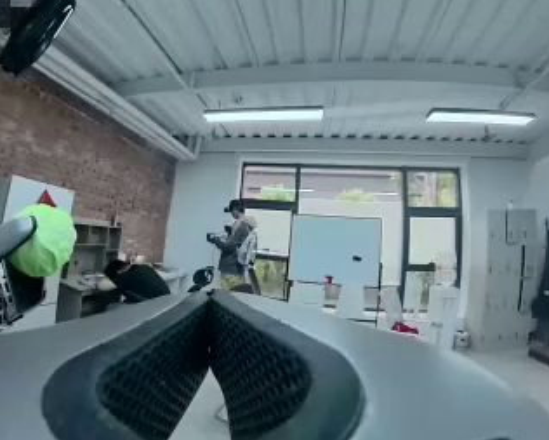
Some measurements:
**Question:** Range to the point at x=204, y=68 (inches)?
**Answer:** The depth is 83.2in.

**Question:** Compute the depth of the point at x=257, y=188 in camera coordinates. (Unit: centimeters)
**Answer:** It's about 426.9cm away.

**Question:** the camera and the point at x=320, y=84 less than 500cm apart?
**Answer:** yes

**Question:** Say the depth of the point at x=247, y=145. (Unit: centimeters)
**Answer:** Maybe 394.9cm.

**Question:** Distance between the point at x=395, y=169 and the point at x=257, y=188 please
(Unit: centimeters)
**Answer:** Looks like 217.2cm.

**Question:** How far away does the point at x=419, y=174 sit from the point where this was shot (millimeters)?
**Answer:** 3990mm, roughly.

